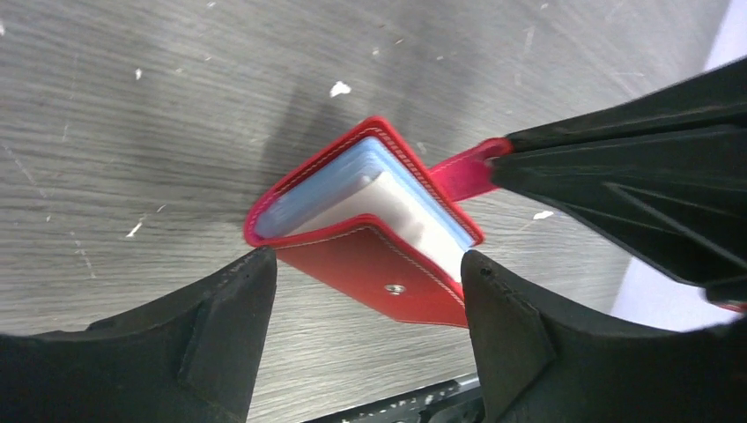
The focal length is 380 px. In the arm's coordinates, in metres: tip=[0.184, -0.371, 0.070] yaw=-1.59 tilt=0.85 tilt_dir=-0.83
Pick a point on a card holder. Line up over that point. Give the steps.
Card holder: at (353, 255)
Going straight down, the gripper lands at: (367, 259)
Gap right in the image ~ -0.003 m
Gap up in the image ~ 0.002 m
Image right, in the arm's axes = (cos(yaw), sin(yaw)) = (cos(-1.59), sin(-1.59)) = (-0.019, -1.000)
Image up, in the arm's axes = (-sin(yaw), cos(yaw)) = (1.000, -0.019)
Move = gap right * image right + gap up * image up = -0.003 * (-0.019, -1.000) + 0.002 * (1.000, -0.019) = (0.002, 0.003) m
Goal = tip + move = (0.184, -0.371) + (0.002, 0.003) = (0.186, -0.368) m
Distance to move = sqrt(0.002**2 + 0.003**2) = 0.004 m
Lined up before moving (within 0.02 m)? 0.004 < 0.02, so yes
